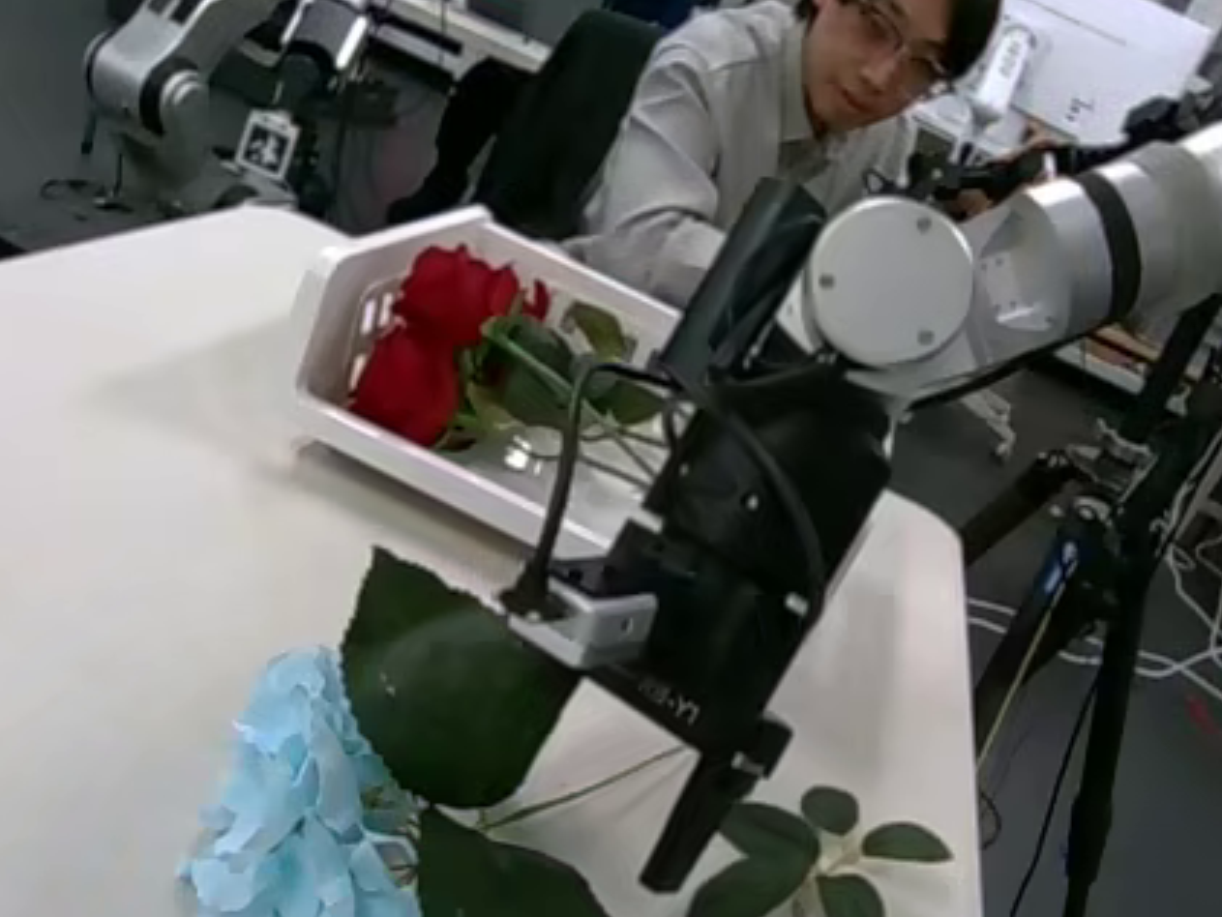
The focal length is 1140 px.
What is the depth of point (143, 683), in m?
0.49
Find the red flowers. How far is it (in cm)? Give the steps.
Position in the image: (433, 346)
Edges: (406, 437), (490, 268)
Span in pixels = sqrt((490 - 406)^2 + (437 - 268)^2) = 189 px
Real span: about 12.1 cm
Distance from the camera = focal length * real span / span in pixels = 1140 * 12.1 / 189 = 73.0 cm
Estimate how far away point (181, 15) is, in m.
1.99
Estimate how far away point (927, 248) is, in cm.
43.5
